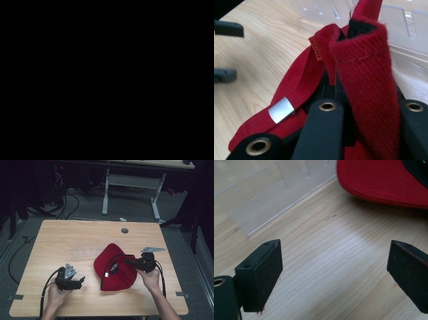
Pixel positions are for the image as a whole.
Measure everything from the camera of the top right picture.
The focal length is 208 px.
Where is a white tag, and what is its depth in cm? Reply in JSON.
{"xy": [282, 110], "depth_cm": 22.0}
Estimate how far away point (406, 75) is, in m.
0.237
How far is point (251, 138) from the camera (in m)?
0.062
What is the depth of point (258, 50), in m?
0.366
